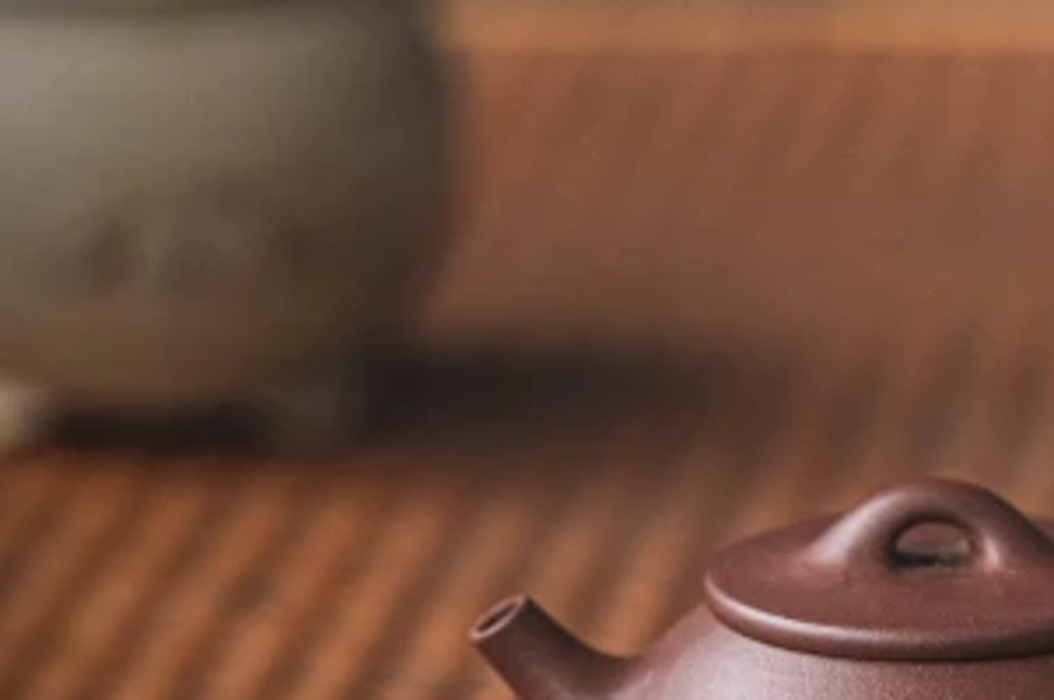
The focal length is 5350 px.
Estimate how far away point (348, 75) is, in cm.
111.3
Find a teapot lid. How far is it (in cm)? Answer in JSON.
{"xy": [929, 579], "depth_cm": 83.5}
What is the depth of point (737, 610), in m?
0.834
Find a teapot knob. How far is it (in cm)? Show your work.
Pixel: (947, 509)
Endpoints: (821, 537), (1052, 537)
Size in the image = 1052 − 821 = 231 px
True size ≈ 3.6 cm
Distance = focal length × true size / size in the image = 5350 × 3.6 / 231 = 83.4 cm
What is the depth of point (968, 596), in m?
0.829
